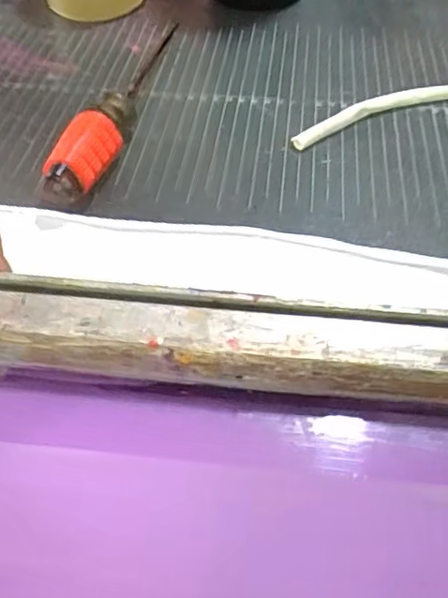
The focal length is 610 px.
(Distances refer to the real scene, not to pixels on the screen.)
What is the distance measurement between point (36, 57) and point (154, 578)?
44.1 centimetres

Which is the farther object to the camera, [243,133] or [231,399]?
[243,133]

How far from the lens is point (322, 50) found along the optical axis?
52.8cm

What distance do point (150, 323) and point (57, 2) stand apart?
418 mm

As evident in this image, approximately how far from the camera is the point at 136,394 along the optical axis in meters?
0.30

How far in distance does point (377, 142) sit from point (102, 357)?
0.26 meters

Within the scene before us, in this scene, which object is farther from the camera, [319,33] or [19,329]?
[319,33]

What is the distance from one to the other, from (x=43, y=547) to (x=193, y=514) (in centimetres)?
6.1

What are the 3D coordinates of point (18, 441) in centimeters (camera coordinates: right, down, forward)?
(-9.2, 6.3, 28.1)

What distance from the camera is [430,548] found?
0.24 m

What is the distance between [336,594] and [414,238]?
0.687ft

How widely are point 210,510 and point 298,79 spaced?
35.8 cm

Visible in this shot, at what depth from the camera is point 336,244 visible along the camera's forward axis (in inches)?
14.15

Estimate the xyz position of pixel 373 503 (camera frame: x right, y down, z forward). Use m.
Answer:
(0.063, 0.086, 0.256)

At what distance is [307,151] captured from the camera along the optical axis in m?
0.43

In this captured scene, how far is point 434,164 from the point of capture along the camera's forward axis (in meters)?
0.42

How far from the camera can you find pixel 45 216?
38.5cm

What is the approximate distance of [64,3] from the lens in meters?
0.57

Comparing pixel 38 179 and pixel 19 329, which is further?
pixel 38 179

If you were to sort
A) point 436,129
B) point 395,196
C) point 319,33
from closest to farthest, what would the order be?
1. point 395,196
2. point 436,129
3. point 319,33

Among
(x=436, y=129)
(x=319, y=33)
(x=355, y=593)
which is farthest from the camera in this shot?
(x=319, y=33)

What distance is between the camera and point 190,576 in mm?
245

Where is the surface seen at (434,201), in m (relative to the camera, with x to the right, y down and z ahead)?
(0.137, -0.064, 0.390)
